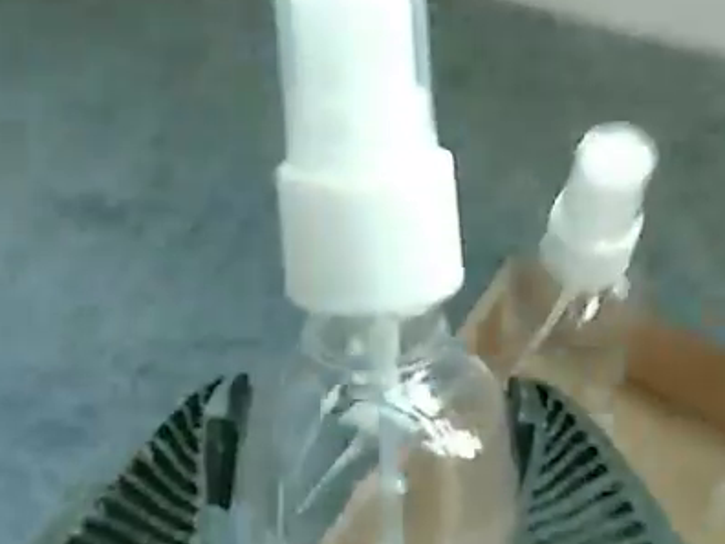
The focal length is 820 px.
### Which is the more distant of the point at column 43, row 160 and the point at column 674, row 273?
the point at column 43, row 160

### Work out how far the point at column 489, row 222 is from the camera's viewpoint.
approximately 13.5in

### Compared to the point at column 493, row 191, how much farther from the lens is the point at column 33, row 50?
approximately 2.7in

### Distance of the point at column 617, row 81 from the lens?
approximately 14.9in

